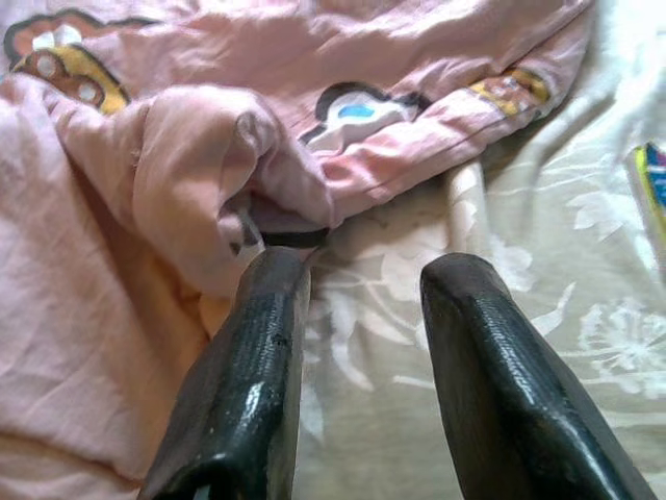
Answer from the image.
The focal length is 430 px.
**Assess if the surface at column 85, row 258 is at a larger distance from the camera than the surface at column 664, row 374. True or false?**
false

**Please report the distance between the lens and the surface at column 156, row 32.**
about 284 millimeters

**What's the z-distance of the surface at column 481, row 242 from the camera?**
about 264 millimeters

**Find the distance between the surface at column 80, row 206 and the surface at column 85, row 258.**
about 24 millimeters

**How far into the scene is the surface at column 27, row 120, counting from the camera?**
about 192 millimeters

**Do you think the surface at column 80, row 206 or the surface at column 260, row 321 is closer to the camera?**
the surface at column 260, row 321

